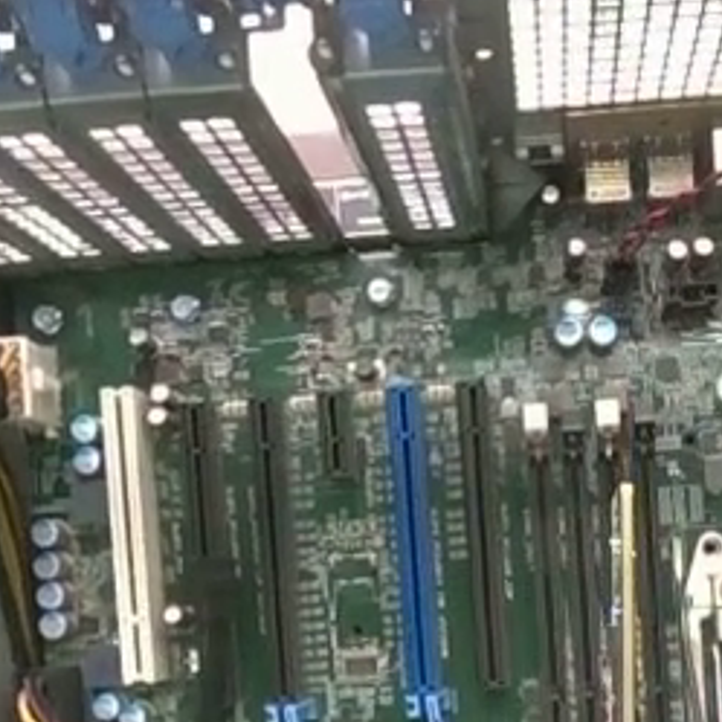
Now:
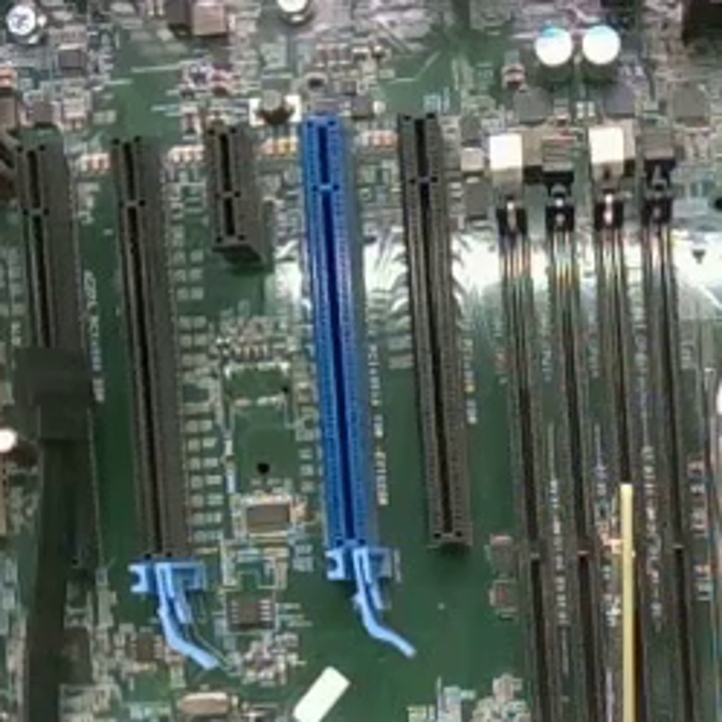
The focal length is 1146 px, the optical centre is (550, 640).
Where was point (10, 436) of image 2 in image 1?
[176, 611]
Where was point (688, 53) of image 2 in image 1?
[666, 330]
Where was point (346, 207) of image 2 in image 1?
[420, 448]
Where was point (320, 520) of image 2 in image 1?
[399, 668]
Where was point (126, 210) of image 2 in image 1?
[260, 450]
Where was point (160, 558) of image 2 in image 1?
[286, 700]
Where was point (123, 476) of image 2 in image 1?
[255, 636]
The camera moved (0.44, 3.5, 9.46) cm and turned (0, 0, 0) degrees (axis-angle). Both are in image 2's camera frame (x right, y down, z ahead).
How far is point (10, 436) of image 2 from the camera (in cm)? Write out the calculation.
Match in image 1: (176, 611)
Lens distortion: small
With the camera's turn undone = (176, 611) rotated by (0, 0, 0) degrees = (176, 611)
Shift in y = 611 - 436 = 175 px
Pixels from centre = 611 - 640 = -29 px
Depth = (focal length · move down - pixels from centre · move ahead) / shift = (1146 · 3.5 - (-29) · 9.46) / 175 = (4011 - (-274.34)) / 175 = 4285.34 / 175 = 24.5 cm
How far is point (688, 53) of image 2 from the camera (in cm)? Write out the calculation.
Match in image 1: (666, 330)
Lens distortion: small
With the camera's turn undone = (666, 330) rotated by (0, 0, 0) degrees = (666, 330)
Shift in y = 330 - 53 = 277 px
Pixels from centre = 330 - 640 = -310 px
Depth = (focal length · move down - pixels from centre · move ahead) / shift = (1146 · 3.5 - (-310) · 9.46) / 277 = (4011 - (-2932.6)) / 277 = 6943.6 / 277 = 25.1 cm
